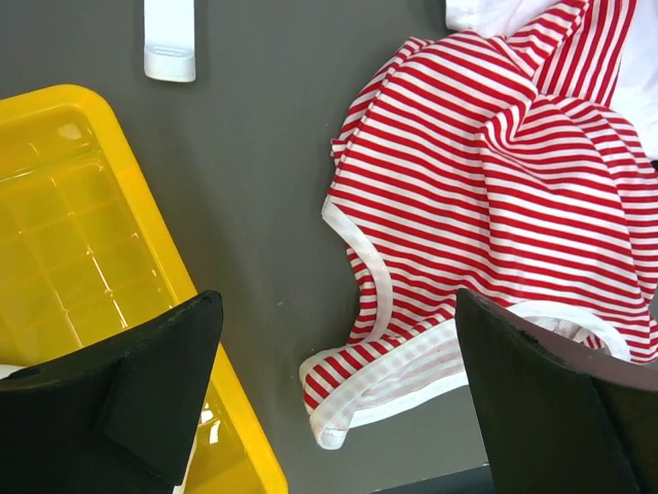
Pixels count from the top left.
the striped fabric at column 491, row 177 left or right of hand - right
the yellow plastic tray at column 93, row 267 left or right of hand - left
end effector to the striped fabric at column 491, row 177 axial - 0.12 m
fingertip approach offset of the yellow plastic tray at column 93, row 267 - 0.06 m
